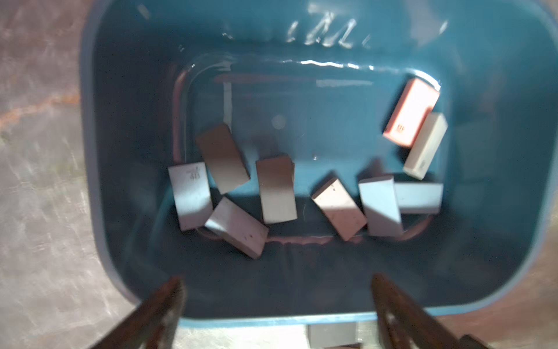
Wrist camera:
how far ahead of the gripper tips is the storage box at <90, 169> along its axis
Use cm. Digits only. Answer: 1.6
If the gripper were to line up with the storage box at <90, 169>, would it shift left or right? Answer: left
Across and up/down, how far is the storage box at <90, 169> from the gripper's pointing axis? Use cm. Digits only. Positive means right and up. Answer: [-8.2, 5.1]
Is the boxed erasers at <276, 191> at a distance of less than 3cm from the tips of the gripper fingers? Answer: No.
